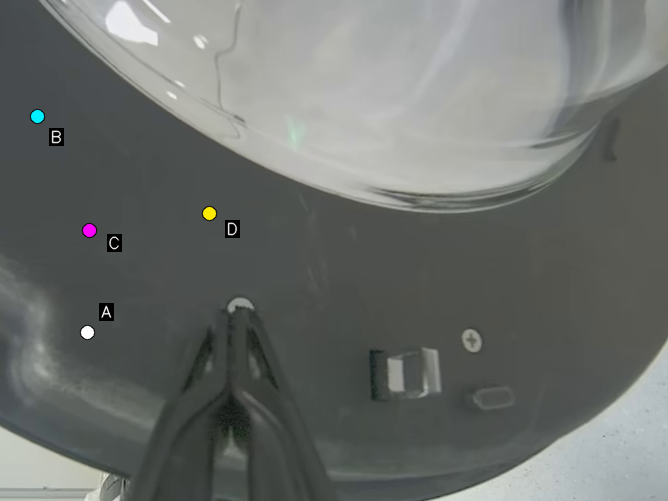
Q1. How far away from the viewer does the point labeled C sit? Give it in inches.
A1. 4.3 inches, roughly.

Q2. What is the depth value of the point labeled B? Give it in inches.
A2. I'd estimate 4.4 inches.

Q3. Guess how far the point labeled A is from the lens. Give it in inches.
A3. I'd say 4.0 inches.

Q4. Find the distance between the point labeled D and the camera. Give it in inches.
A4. It's about 5.1 inches away.

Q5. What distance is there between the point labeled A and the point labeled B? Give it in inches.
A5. Looks like 2.5 inches.

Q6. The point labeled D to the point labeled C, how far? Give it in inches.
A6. roughly 1.4 inches

